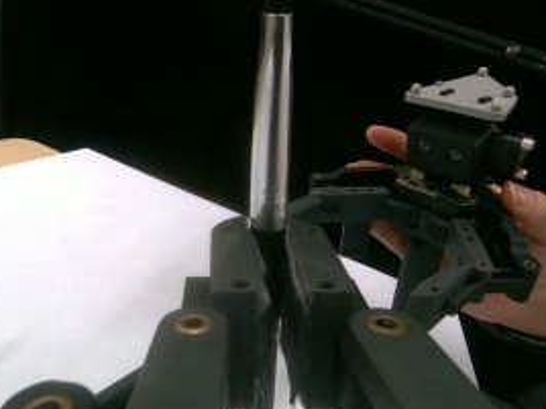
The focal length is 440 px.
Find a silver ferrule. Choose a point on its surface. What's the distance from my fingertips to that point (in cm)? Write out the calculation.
Where the fingertips would meet: pixel (260, 257), depth ≈ 11.4 cm
Silver ferrule: pixel (271, 121), depth ≈ 9.0 cm
Forward = object depth - fingertip depth = 9.0 - 11.4 = -2.4 cm
Right of the fingertips ≈ 0.0 cm
Down from the fingertips ≈ -2.9 cm
Total distance = √(forward² + right² + down²) = √((-2.4)² + 0.0² + (-2.9)²) = 3.8 cm
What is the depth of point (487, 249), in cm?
23.5
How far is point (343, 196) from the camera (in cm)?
27.1
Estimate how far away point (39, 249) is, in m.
0.35
